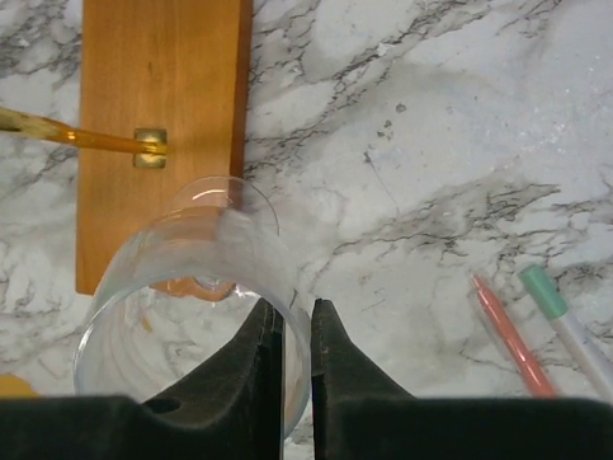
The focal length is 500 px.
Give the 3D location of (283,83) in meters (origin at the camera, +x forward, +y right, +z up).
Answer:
(0.324, -0.015, 0.094)

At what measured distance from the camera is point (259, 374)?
0.091 meters

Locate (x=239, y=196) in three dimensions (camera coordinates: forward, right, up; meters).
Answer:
(0.325, -0.043, 0.022)

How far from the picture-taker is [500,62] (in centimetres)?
28.1

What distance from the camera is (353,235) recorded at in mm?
314

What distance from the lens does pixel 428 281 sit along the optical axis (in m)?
0.300

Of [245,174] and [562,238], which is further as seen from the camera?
[245,174]

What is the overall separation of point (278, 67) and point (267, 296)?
0.226 meters

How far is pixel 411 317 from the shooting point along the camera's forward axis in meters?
0.304

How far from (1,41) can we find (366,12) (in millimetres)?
291

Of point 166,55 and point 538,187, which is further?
point 166,55

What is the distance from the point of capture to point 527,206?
280 millimetres

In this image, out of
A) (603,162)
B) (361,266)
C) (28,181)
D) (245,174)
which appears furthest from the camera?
(28,181)

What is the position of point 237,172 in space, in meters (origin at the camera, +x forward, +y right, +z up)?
(0.328, -0.044, 0.037)

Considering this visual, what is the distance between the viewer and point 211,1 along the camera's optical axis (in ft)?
1.032

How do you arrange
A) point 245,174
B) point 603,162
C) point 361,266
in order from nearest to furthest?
point 603,162
point 361,266
point 245,174

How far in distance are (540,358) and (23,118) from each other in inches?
11.32

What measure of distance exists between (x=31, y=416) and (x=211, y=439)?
22 millimetres

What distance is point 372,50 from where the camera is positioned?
30.4cm

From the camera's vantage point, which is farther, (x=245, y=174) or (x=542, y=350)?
(x=245, y=174)

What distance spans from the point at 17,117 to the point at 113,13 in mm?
166

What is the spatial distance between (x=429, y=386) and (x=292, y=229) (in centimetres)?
13.2

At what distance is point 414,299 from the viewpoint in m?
0.303
